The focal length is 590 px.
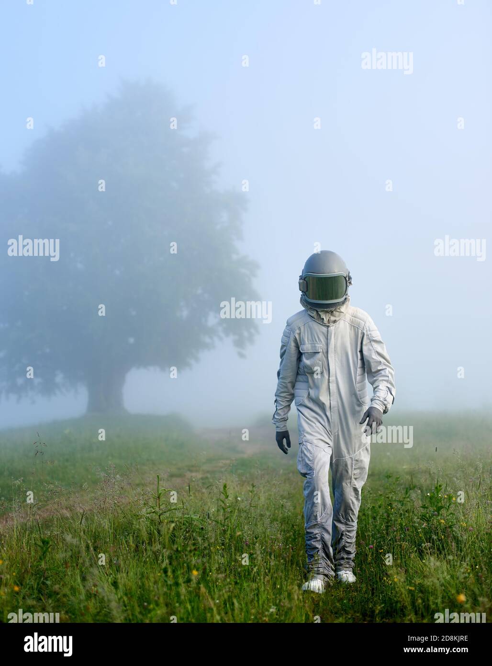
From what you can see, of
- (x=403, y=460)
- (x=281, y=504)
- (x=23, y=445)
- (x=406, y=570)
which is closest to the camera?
(x=406, y=570)

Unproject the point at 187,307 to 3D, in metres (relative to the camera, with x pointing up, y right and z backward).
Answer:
(0.80, -1.84, -18.50)

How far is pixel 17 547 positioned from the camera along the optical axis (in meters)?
5.13

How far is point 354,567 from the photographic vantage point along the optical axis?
16.7 ft

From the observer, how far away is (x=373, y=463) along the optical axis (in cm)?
1003

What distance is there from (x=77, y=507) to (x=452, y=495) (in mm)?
3752

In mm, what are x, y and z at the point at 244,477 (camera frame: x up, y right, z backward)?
(-2259, -19, -9203)

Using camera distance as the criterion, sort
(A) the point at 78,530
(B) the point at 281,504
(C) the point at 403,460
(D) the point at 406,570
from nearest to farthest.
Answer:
(D) the point at 406,570 < (A) the point at 78,530 < (B) the point at 281,504 < (C) the point at 403,460

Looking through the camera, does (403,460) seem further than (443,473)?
Yes

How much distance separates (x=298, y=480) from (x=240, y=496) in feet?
7.27

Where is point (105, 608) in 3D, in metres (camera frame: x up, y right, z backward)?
(-1.81, -0.92, -3.87)

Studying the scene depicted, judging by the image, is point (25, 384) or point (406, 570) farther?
point (25, 384)

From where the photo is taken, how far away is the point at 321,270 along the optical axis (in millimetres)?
5070

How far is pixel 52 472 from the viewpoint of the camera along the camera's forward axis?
11.5 m

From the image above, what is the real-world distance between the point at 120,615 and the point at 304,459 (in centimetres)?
193

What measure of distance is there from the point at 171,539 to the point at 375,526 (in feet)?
6.31

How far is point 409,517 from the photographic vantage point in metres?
5.44

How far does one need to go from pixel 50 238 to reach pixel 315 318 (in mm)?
14874

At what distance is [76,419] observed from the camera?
18547 mm

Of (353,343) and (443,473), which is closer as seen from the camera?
(353,343)

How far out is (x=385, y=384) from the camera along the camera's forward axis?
511 cm

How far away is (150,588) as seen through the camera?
3.95 m
